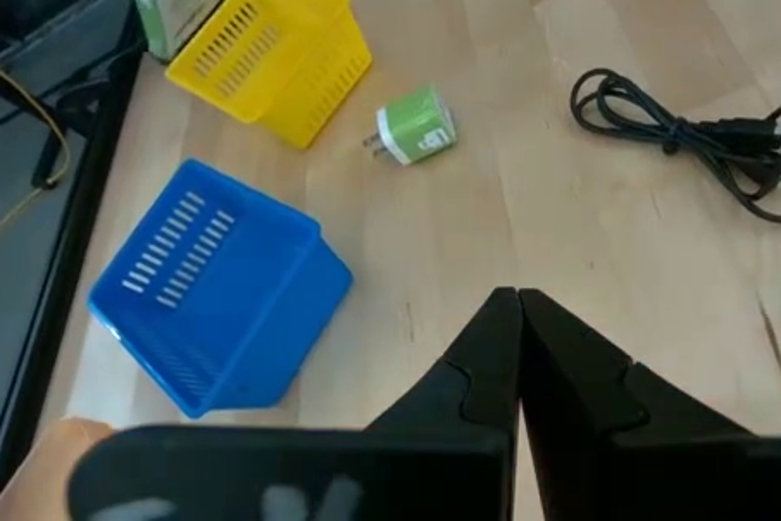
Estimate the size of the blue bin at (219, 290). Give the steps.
True size ≈ 11.0 cm
Opposite edges: (158, 381), (285, 205)
Apparent size = √((285 − 158)² + (381 − 205)²) = 217 px
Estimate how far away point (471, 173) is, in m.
0.336
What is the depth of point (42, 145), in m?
2.886
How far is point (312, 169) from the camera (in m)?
0.403
